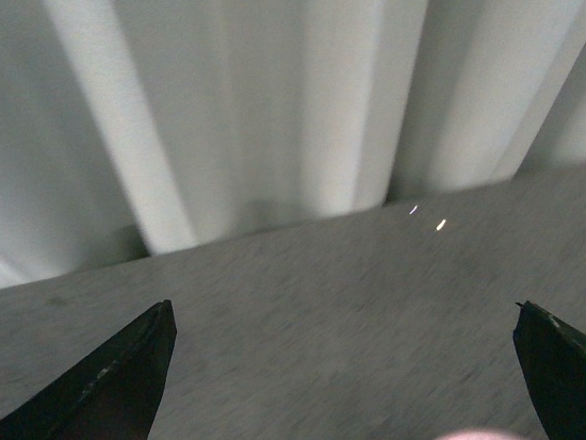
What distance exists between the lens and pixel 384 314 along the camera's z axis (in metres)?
0.345

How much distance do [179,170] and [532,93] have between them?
11.49 inches

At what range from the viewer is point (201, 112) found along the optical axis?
29.6 centimetres

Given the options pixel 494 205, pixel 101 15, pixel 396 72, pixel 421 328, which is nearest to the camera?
pixel 101 15

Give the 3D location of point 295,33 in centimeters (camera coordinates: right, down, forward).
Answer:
(0.2, -13.6, 31.2)

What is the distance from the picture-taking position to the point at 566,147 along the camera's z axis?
1.560 ft

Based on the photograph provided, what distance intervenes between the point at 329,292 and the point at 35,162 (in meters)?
0.246

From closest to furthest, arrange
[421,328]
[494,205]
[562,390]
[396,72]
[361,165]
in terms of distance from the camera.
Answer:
1. [562,390]
2. [396,72]
3. [421,328]
4. [361,165]
5. [494,205]

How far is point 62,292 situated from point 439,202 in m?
0.361

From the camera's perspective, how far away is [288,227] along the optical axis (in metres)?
0.415

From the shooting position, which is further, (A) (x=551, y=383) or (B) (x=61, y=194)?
(B) (x=61, y=194)

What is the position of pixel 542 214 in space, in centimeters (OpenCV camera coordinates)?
(25.3, -0.5, 42.3)

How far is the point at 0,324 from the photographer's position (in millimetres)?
340

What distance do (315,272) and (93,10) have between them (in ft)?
0.818

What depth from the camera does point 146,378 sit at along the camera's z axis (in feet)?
0.282

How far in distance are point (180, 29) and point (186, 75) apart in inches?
1.13

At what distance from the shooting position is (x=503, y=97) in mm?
359

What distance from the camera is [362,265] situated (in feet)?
1.241

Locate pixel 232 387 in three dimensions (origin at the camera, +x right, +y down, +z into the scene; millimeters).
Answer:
(-43, 121, 305)

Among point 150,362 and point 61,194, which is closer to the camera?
point 150,362

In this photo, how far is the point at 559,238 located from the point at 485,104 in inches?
5.97

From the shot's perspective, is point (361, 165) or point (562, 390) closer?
point (562, 390)

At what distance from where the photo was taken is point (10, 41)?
0.257 metres
